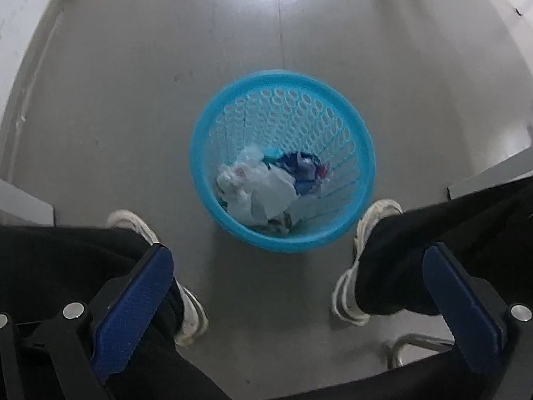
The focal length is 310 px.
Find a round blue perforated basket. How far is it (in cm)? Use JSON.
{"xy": [286, 111], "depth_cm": 54.7}
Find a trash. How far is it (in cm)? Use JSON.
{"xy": [263, 189], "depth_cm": 56.4}
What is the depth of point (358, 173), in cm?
48.4
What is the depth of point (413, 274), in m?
0.401
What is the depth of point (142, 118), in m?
0.648
